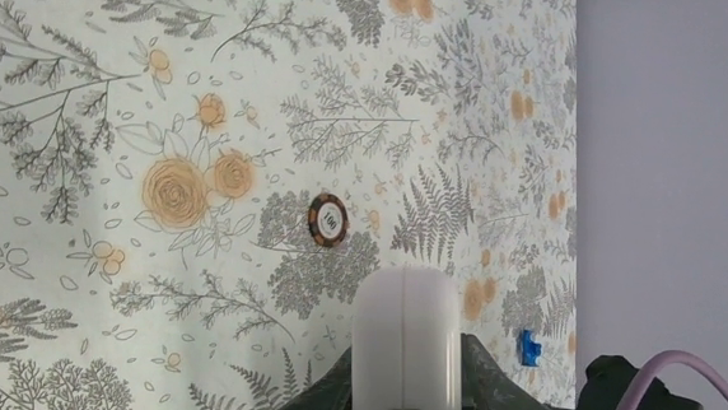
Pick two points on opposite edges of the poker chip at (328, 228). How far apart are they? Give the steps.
True size ≈ 3.9 cm
Edges: (328, 194), (328, 247)
Apparent size = 247 - 194 = 53 px
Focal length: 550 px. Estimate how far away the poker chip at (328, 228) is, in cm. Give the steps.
Depth = focal length × true size / apparent size = 550 × 3.9 / 53 = 40.5 cm
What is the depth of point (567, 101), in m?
0.862
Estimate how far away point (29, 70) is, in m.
0.242
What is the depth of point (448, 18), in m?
0.548
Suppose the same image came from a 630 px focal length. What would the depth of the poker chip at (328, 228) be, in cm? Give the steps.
Depth = focal length × true size / apparent size = 630 × 3.9 / 53 = 46.4 cm
